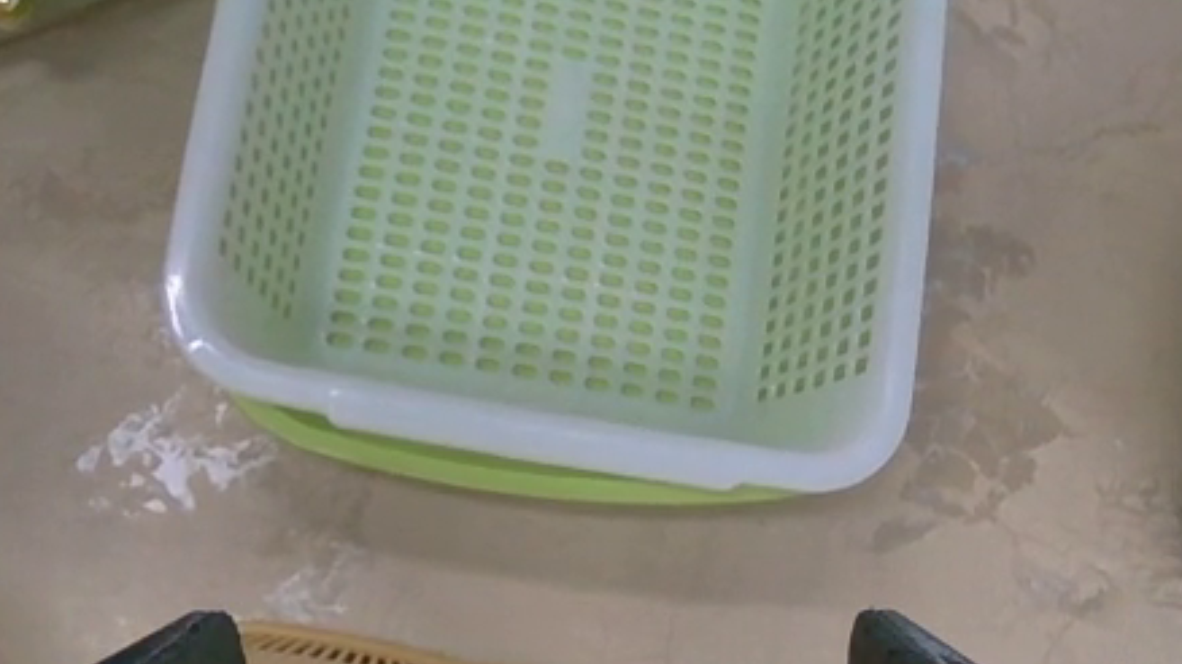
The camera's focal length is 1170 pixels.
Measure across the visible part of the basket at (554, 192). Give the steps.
Physical size: about 26.8 cm
Edges: (202, 83), (931, 145)
Size in pixels = sqrt((931 - 202)^2 + (145 - 83)^2) = 732 px
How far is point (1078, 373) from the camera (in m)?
0.56
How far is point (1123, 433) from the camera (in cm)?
56.1
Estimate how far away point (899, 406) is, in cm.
42.2
